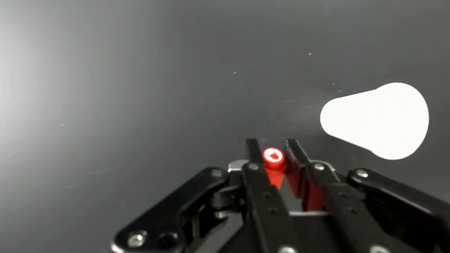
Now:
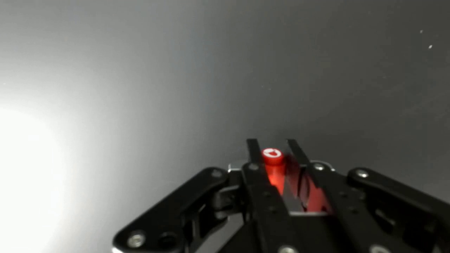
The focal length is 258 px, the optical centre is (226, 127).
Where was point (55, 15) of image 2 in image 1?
out of view
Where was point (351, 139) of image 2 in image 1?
[186, 106]
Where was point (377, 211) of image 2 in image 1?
on the gripper
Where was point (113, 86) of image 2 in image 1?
[53, 23]
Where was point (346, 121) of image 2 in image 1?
[186, 95]
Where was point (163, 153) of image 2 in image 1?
[70, 75]
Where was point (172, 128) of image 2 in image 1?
[82, 62]
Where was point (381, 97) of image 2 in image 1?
[207, 89]
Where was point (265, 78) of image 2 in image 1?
[148, 55]
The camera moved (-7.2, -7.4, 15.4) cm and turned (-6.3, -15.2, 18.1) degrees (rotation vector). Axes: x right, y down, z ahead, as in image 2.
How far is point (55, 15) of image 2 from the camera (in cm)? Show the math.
In image 1: out of view, so can't triangulate
Estimated depth ≈ 19.0 cm
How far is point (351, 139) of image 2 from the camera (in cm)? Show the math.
In image 1: (186, 106)
Lens distortion: small
Corrected for the turn = (186, 106) rotated by (6.3, 15.2, -18.1) degrees = (245, 81)
Parallax in x = 245 − 351 = -106 px
Pixels from centre = 245 − 226 = 19 px
Depth = (focal length × move right − pixels from centre × move ahead) ÷ parallax = (258 × (-7.2) − 19 × 15.4) ÷ (-106) = (-1857.6 − 292.6) ÷ (-106) = -2150.2 ÷ (-106) = 20.3 cm
